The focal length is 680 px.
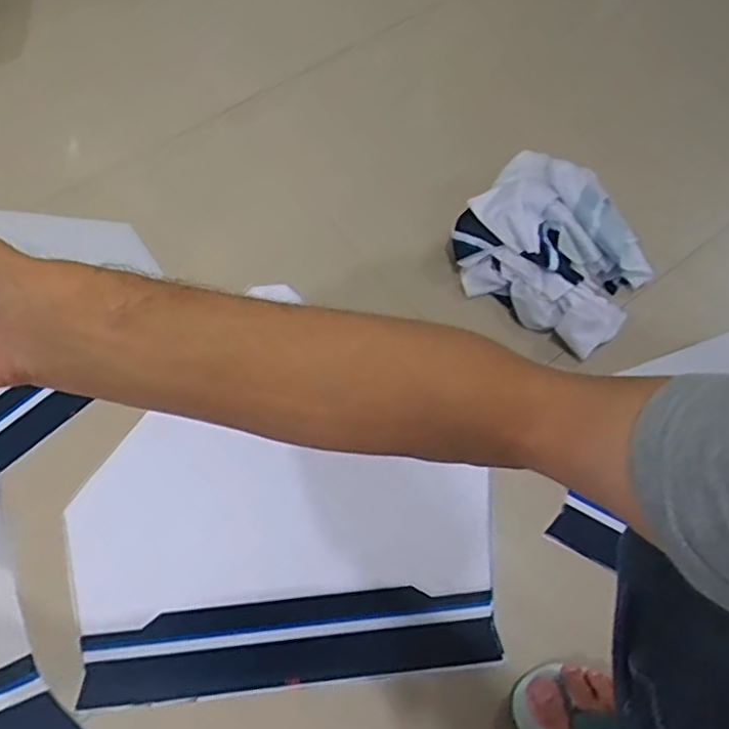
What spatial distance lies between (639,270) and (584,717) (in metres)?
0.558

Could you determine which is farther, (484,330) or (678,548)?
(484,330)

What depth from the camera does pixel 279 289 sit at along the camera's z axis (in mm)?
866

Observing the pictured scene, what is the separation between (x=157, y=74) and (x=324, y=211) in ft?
1.364

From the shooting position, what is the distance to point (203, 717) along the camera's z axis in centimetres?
65.4

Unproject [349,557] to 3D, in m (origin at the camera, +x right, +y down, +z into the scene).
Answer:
(-0.016, 0.207, 0.726)

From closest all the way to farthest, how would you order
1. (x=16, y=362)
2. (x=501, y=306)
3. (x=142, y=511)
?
(x=16, y=362), (x=142, y=511), (x=501, y=306)

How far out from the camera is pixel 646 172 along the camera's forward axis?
3.289ft

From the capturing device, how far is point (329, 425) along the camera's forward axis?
0.342 metres

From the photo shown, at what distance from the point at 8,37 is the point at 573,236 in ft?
3.095

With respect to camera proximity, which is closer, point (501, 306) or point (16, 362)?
point (16, 362)

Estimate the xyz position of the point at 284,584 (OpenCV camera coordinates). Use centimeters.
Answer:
(-8.5, 23.3, 71.7)

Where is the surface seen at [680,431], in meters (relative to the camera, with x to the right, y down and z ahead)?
(0.140, 0.030, 0.299)

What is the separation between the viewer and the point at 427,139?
1.166 metres

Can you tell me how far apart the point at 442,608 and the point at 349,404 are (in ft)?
1.491

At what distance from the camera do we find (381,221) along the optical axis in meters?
1.100

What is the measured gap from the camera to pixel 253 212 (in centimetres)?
123.0

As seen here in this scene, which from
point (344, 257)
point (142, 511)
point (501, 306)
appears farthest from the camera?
point (344, 257)

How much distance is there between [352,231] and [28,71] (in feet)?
1.970

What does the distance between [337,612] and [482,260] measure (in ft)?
1.555

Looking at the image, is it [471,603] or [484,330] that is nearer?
[471,603]

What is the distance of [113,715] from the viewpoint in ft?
2.123

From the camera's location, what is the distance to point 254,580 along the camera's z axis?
0.713m
